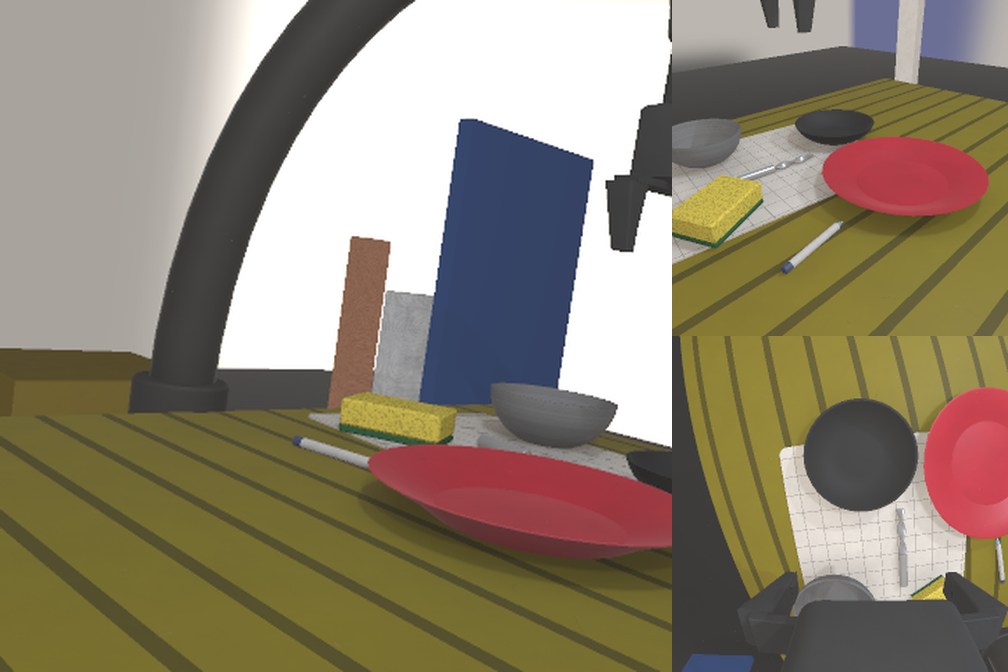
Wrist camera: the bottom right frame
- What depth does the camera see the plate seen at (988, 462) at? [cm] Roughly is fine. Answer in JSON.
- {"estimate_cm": 31}
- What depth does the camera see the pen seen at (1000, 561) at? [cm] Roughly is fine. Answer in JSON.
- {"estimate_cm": 34}
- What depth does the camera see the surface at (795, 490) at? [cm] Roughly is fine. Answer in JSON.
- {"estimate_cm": 34}
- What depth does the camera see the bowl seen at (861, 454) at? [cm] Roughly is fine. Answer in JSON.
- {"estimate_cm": 32}
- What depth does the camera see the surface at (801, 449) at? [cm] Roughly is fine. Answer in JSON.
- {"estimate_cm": 32}
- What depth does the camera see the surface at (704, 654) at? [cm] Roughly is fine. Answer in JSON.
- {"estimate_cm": 139}
